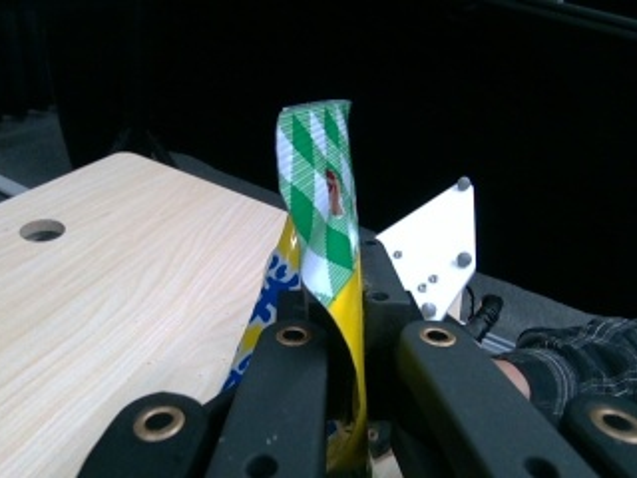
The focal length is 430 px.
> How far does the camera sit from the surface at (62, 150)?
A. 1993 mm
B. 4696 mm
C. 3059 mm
A
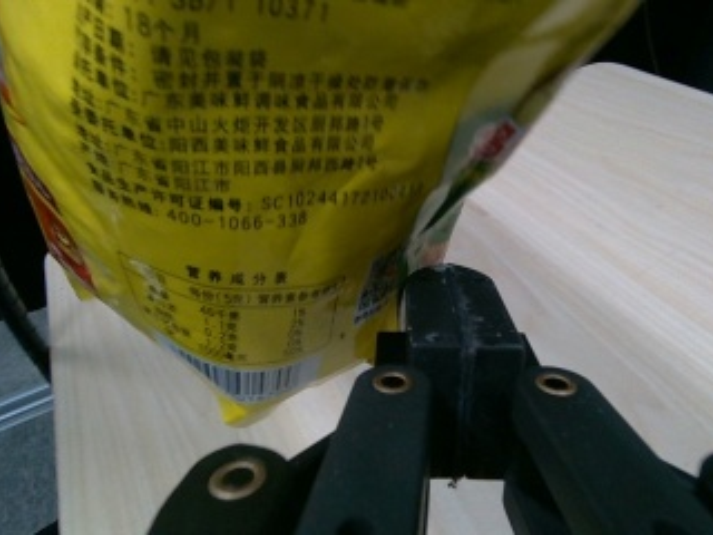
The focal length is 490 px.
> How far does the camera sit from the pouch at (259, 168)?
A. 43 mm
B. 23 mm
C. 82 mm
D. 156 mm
C
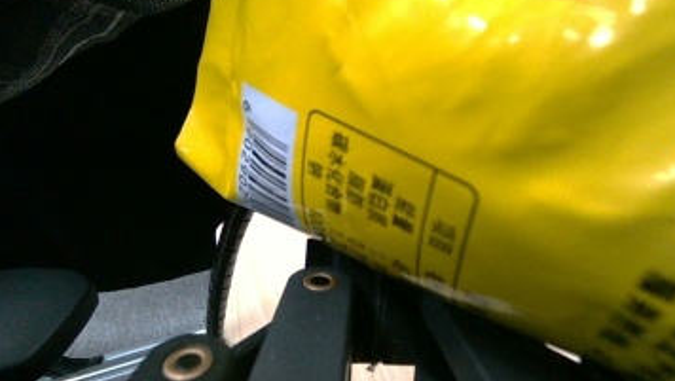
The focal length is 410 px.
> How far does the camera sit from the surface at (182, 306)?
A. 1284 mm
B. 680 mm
A
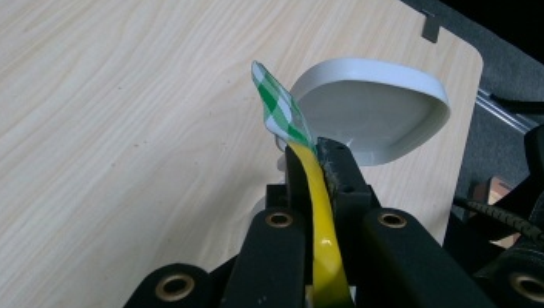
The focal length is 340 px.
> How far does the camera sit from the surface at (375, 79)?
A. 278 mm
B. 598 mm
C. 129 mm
C
